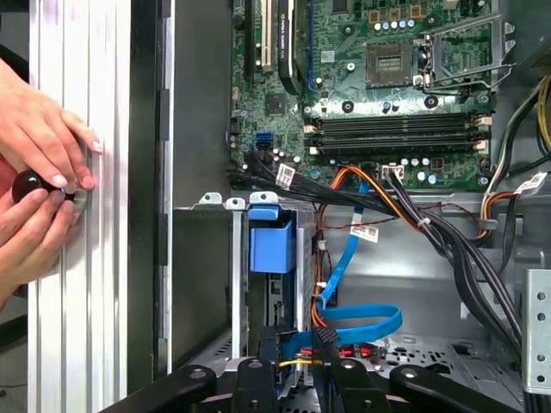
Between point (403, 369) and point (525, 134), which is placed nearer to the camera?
point (403, 369)

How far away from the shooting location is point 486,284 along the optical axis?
0.784ft

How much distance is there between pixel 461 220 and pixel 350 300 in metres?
0.130

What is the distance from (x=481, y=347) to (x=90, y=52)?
54.8cm

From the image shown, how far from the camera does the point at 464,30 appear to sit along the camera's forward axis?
11.70 inches

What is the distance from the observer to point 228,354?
26.0 cm

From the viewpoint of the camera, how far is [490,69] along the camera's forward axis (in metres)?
0.281

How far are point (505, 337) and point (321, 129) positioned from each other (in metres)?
0.218

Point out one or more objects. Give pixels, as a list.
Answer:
- blue data cable [372, 330]

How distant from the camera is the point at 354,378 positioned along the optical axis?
10.5cm

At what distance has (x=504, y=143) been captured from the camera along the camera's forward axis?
11.56 inches

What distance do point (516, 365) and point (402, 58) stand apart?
262 millimetres

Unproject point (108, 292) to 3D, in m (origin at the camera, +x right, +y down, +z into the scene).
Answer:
(-0.203, 0.102, 0.418)

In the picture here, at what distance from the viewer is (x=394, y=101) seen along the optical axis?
32.0 centimetres

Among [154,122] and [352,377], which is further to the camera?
[154,122]

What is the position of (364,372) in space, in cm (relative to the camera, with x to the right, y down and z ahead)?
(2.9, 5.2, 10.9)

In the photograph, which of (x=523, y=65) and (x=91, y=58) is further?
(x=91, y=58)

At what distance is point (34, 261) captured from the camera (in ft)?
1.272
